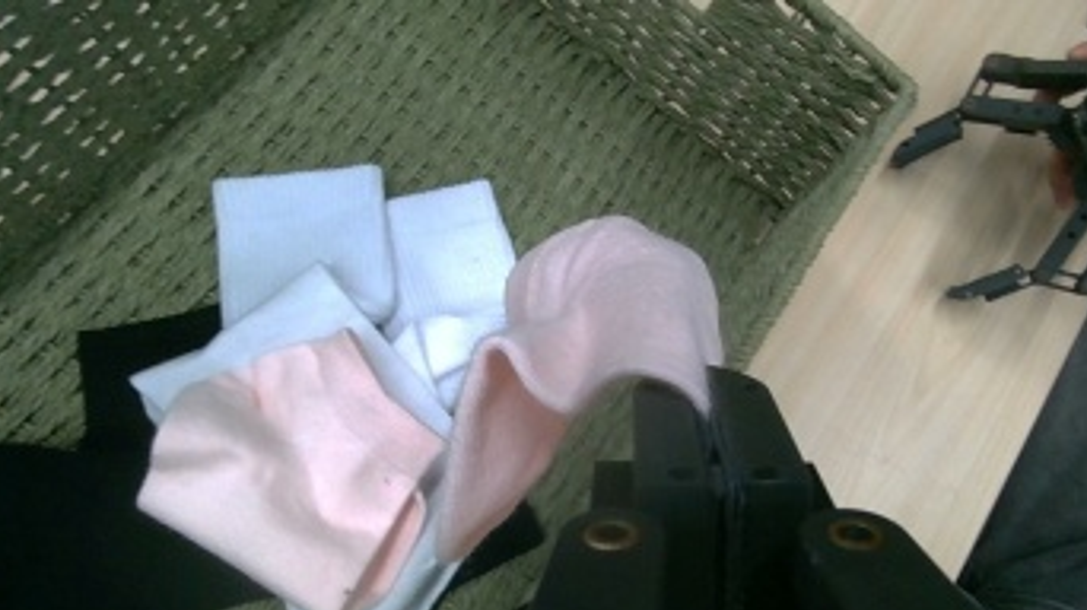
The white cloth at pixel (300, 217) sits 29.5 cm from the camera.
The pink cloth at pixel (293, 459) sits 23.8 cm from the camera.
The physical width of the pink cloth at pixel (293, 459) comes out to 9.3 cm.
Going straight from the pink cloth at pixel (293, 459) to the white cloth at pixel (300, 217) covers 11.6 cm.
